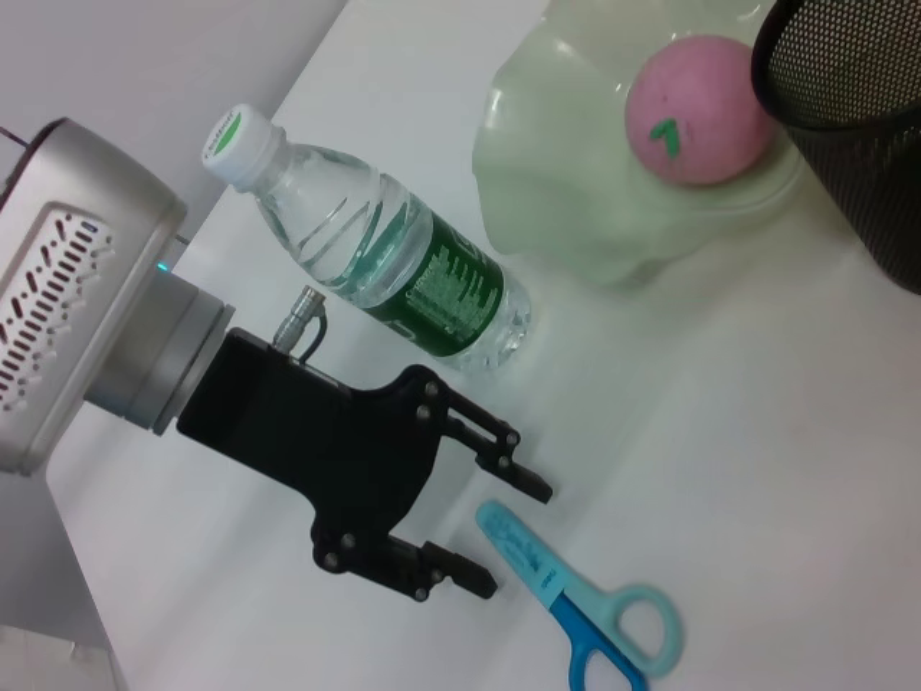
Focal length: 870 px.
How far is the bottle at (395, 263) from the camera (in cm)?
41.5
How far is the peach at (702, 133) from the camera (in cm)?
37.5
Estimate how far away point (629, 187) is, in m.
0.446
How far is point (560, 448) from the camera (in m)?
0.401
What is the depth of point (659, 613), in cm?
33.1
